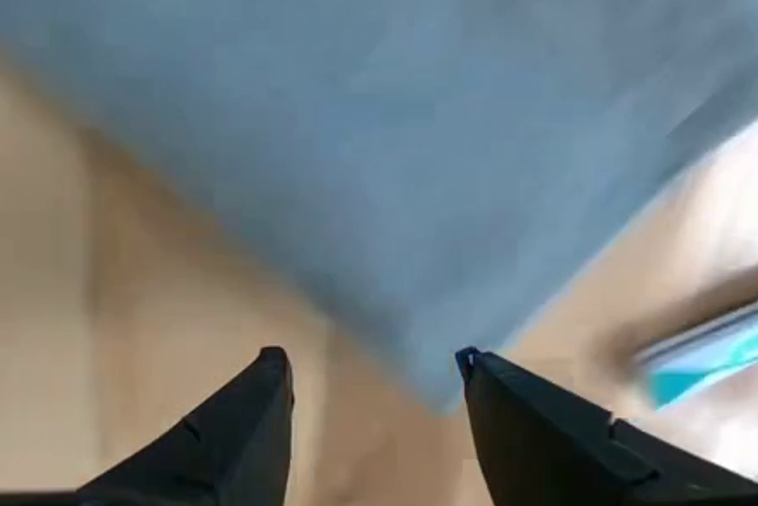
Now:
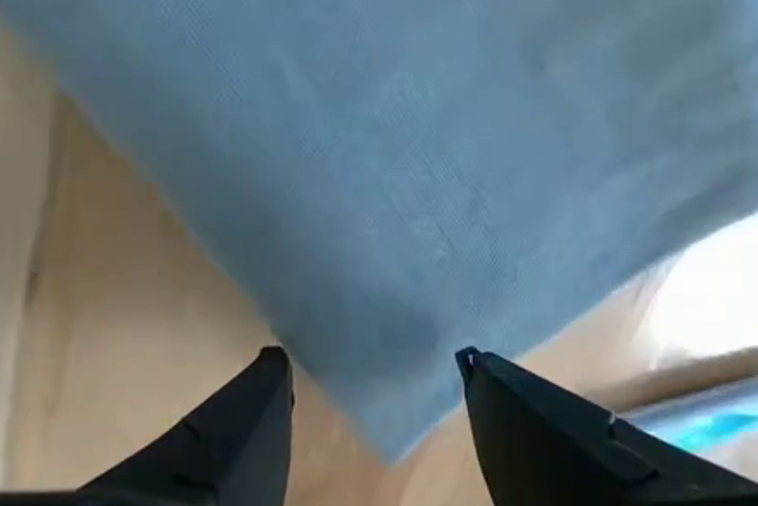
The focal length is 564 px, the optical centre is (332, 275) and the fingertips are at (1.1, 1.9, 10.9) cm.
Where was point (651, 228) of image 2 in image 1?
[659, 149]
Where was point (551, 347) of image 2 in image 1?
[592, 276]
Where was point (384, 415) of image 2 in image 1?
[432, 369]
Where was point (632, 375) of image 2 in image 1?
[678, 293]
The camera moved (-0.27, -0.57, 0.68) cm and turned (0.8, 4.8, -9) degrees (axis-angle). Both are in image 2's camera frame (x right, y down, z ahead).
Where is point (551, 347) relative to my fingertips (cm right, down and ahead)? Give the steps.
Same point in image 1: (592, 276)
Lens distortion: small
Corrected for the turn = (592, 276) rotated by (-0.8, -4.8, 9) degrees = (533, 319)
Disparity in y = 319 - 347 = -28 px
Pixels from centre = 319 - 275 = 44 px
Depth = (focal length × move down - pixels from centre × move ahead) / disparity = (564 × (-0.57) - 44 × 0.68) / (-28) = (-321.48 - 29.92) / (-28) = -351.4 / (-28) = 12.5 cm
Right of the camera = (x - centre x) × depth / focal length = (551 - 332) × 12.5 / 564 = 4.9 cm
Down from the camera = (y - centre y) × depth / focal length = (347 - 275) × 12.5 / 564 = 1.6 cm
From the fingertips = (right, down, depth) - fingertips = (4.9, 1.6, 12.5) - (1.1, 1.9, 10.9) = (3.8, -0.3, 1.6) cm
Would the fingertips close on that exact spot? no
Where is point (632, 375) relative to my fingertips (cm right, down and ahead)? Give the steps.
Same point in image 1: (678, 293)
Lens distortion: small
Corrected for the turn = (678, 293) rotated by (-0.8, -4.8, 9) degrees = (609, 348)
Disparity in y = 348 - 375 = -27 px
Pixels from centre = 348 - 275 = 73 px
Depth = (focal length × move down - pixels from centre × move ahead) / disparity = (564 × (-0.57) - 73 × 0.68) / (-27) = (-321.48 - 49.64) / (-27) = -371.12 / (-27) = 13.7 cm
Right of the camera = (x - centre x) × depth / focal length = (632 - 332) × 13.7 / 564 = 7.3 cm
Down from the camera = (y - centre y) × depth / focal length = (375 - 275) × 13.7 / 564 = 2.4 cm
From the fingertips = (right, down, depth) - fingertips = (7.3, 2.4, 13.7) - (1.1, 1.9, 10.9) = (6.2, 0.5, 2.8) cm
Would the fingertips close on that exact spot? no
